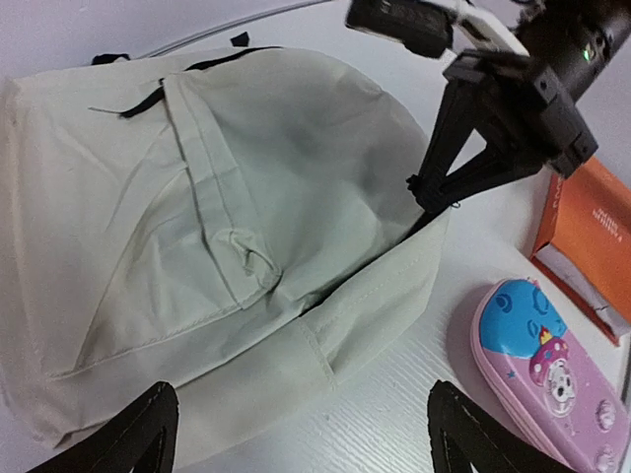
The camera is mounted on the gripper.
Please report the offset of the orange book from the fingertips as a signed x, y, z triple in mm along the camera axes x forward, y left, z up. [174, -286, 30]
